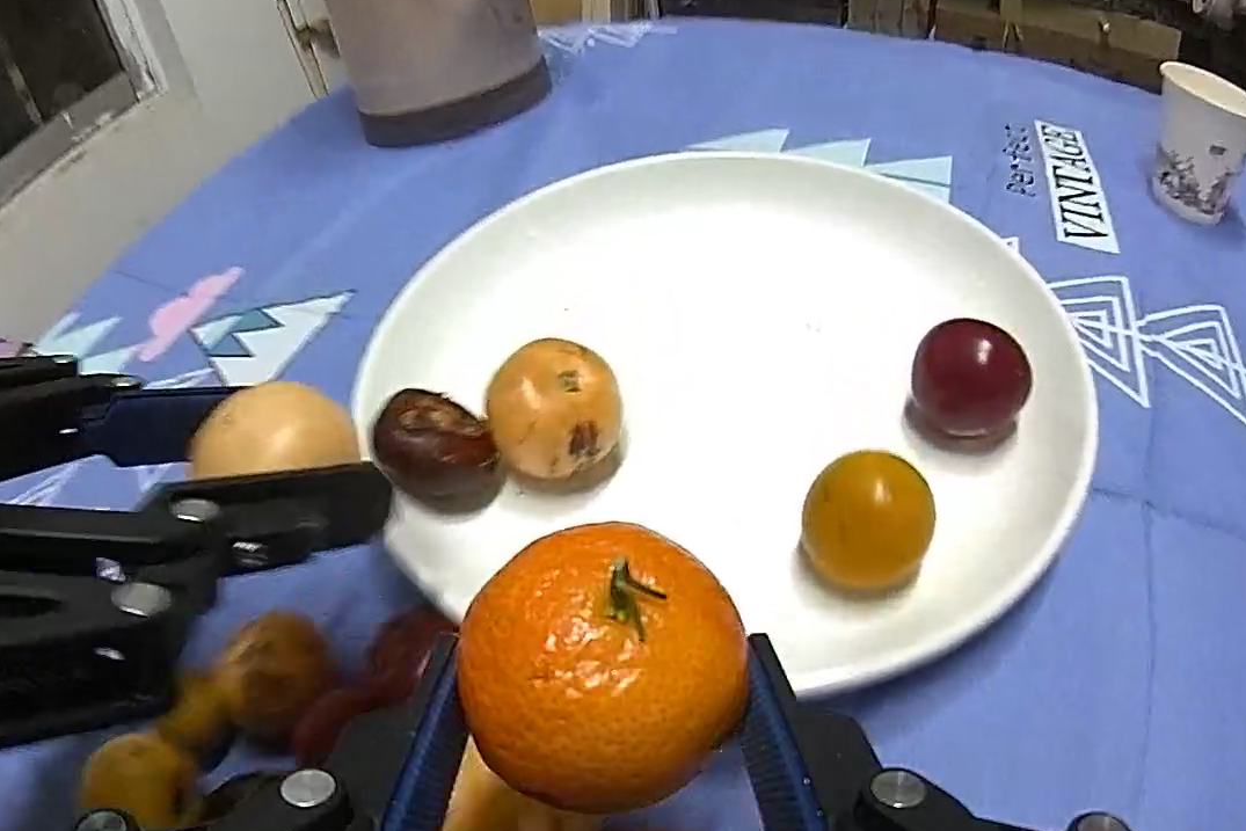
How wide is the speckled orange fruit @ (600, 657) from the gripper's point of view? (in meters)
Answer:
0.041 meters.
